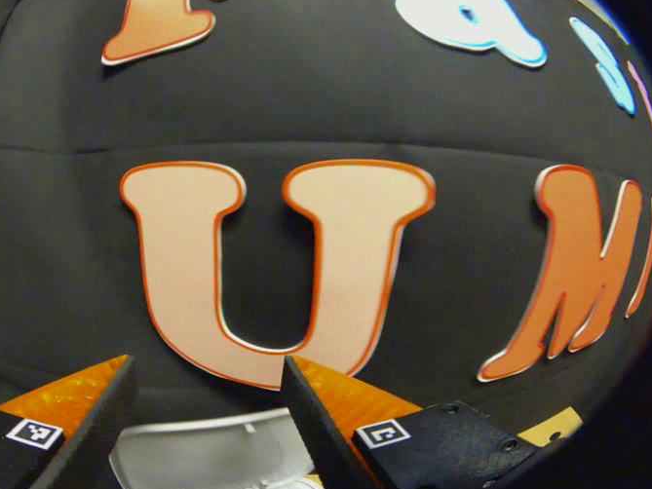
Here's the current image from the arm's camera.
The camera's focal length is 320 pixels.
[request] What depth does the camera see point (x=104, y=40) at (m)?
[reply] Around 0.307 meters.
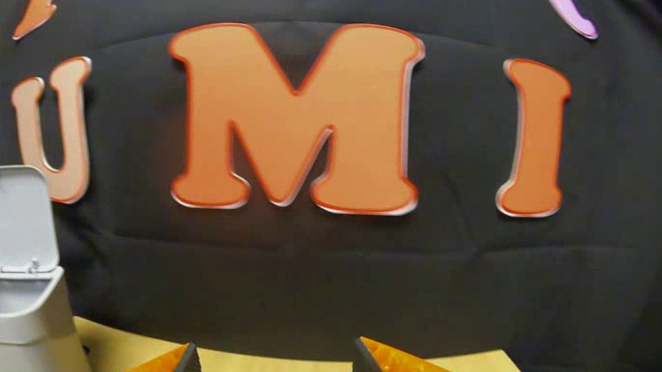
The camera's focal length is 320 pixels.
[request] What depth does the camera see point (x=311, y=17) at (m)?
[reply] Around 0.418 meters.
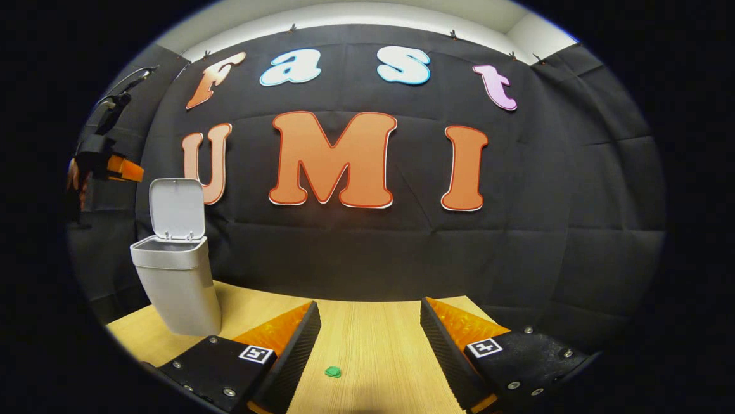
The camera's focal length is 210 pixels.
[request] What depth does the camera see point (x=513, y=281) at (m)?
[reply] Around 0.707 meters.
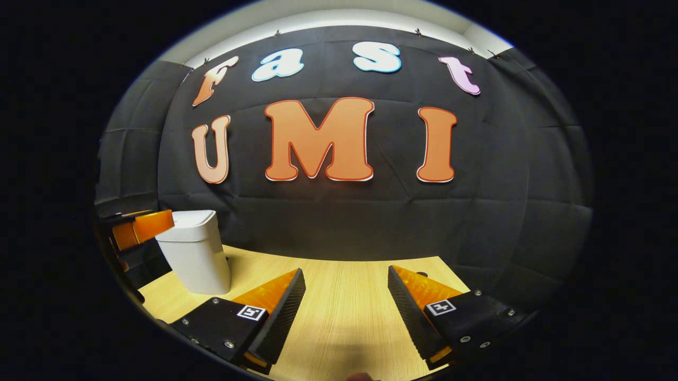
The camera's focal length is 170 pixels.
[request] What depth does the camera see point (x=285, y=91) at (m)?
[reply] Around 0.489 meters.
